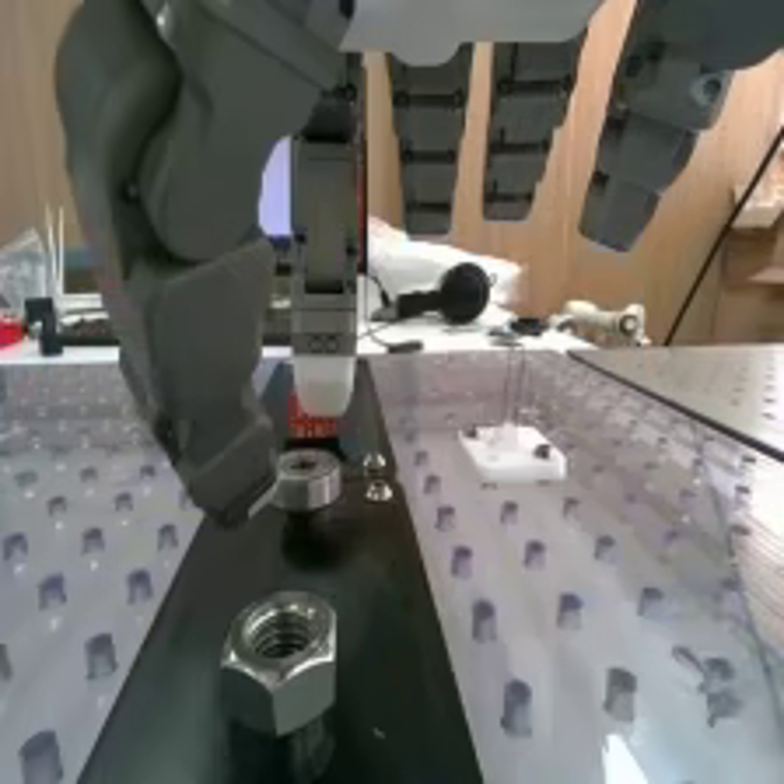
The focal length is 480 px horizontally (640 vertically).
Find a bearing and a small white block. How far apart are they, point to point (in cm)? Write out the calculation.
Bearing: at (306, 477), depth ~ 14.1 cm
Small white block: at (512, 456), depth ~ 20.2 cm
Difference in the image plane ~ 7.5 cm
Depth difference = 20.2 - 14.1 = 6.1 cm
Distance = sqrt(difference in the image plane**2 + depth difference**2) = sqrt(7.5**2 + 6.1**2) = 9.7 cm
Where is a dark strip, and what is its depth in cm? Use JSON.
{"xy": [404, 701], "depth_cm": 9.3}
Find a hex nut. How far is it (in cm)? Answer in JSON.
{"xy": [281, 663], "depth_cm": 7.5}
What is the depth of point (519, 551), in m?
0.15
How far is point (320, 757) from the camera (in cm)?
8.2
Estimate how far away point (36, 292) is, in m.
1.02
